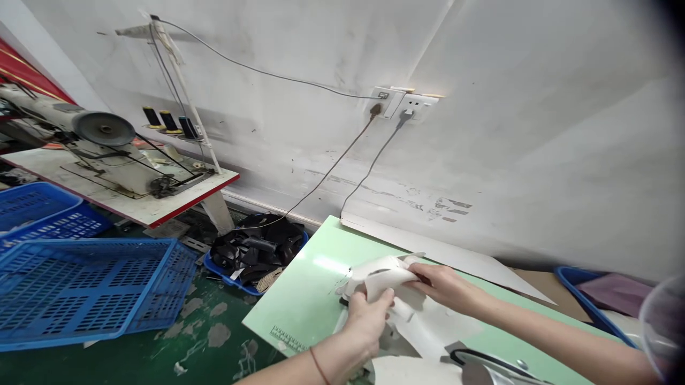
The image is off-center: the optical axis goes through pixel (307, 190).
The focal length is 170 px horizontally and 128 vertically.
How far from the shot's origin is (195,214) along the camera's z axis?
155.8 centimetres

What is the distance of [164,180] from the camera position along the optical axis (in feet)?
2.55

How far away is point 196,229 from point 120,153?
45.84 inches

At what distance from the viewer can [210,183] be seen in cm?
86.5

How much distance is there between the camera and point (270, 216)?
142.0 cm

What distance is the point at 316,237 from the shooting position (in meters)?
0.68

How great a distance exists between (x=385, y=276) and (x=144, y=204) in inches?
36.46

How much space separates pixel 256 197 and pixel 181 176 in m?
0.52

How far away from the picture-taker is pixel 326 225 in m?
0.73

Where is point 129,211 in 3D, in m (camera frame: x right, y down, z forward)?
(-0.707, 0.111, 0.665)

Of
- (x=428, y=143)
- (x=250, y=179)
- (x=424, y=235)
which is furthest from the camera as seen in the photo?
(x=250, y=179)

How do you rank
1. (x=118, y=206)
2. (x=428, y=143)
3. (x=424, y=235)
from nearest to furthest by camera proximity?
(x=428, y=143)
(x=118, y=206)
(x=424, y=235)

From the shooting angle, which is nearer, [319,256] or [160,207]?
[319,256]

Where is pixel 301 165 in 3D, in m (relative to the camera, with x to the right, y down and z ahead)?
(-0.026, -0.169, 0.843)

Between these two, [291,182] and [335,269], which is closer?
[335,269]

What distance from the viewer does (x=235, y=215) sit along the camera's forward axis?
5.272ft

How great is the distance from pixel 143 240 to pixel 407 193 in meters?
1.48

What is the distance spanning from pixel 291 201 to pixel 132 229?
1.58 metres

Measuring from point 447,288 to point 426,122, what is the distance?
1.767ft

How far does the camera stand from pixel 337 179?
830 millimetres

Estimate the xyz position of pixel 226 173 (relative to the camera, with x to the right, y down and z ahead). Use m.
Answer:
(-0.448, -0.128, 0.927)

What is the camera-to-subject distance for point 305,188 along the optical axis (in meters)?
0.96

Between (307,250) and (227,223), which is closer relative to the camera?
(307,250)
